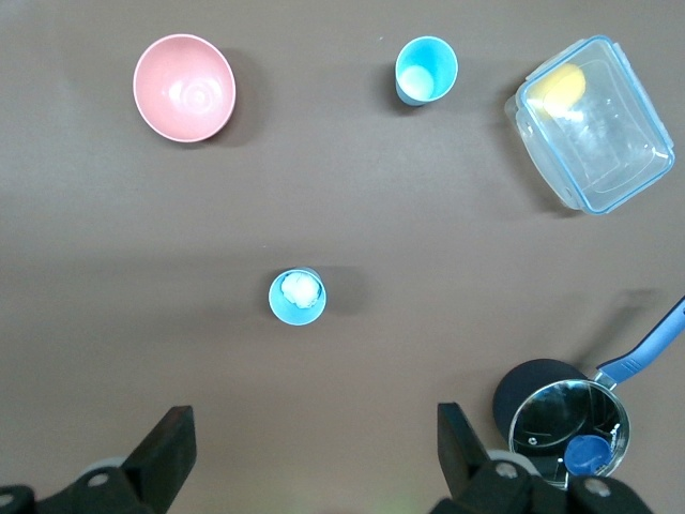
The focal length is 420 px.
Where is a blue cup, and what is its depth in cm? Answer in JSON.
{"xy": [426, 66], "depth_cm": 56.7}
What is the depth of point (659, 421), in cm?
66.6
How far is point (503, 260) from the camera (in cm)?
62.6
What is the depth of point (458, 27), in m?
0.571
